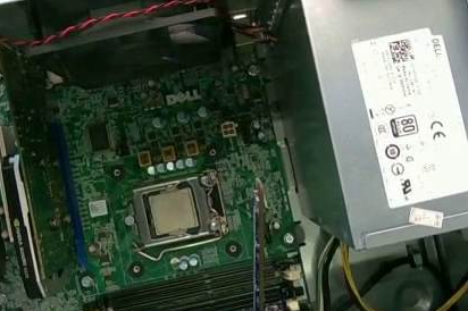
> What's the minimum gripper opening that fits around the white paper label seen at [406, 76]?
0.041 meters
> Between the circuit board seen at [150, 149] and the white paper label seen at [406, 76], which is nearer the lens?
the white paper label
> wondering how long the white paper label seen at [406, 76] is
0.077 meters
> Not the pixel distance, the real one: how far is the white paper label seen at [406, 76] from the circuit board seen at [150, 149]?
0.201 meters
